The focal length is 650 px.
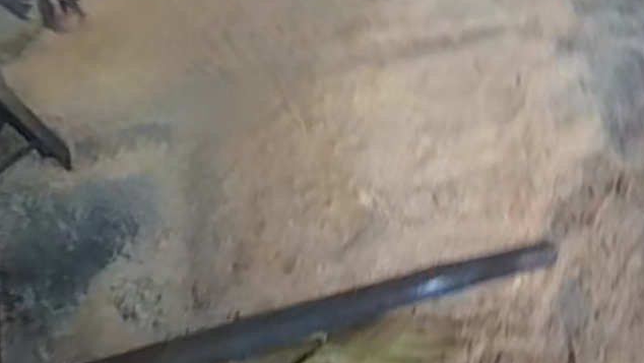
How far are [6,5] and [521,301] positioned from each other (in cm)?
132.3

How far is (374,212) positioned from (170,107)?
19.35 inches

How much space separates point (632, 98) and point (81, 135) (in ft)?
3.818

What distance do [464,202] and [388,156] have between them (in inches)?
7.19

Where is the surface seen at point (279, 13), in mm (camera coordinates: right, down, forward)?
(-86, -380, 1473)

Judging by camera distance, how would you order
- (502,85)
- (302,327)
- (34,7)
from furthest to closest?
(34,7)
(502,85)
(302,327)

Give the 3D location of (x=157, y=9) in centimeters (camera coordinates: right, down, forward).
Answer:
(-34.6, -38.0, 147.7)

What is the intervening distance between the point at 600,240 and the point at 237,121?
775 mm

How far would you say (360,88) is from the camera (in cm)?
137.3

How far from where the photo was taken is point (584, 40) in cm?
134.7

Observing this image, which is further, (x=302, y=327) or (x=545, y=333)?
(x=545, y=333)

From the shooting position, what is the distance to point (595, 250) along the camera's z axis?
3.988ft

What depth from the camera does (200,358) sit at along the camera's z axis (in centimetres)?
63.6

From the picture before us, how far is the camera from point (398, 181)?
4.298ft

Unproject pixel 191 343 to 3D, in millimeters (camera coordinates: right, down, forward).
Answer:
(-112, 145, 634)

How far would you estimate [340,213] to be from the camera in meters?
1.288

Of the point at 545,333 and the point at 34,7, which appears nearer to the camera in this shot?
the point at 545,333

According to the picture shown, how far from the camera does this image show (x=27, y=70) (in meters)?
1.431

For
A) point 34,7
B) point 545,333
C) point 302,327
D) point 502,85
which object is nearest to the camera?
point 302,327

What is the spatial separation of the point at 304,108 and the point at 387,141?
18.9 cm

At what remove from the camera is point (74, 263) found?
1356 mm

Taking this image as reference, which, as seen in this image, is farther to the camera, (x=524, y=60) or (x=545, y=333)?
(x=524, y=60)

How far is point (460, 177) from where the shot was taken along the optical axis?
1.303m
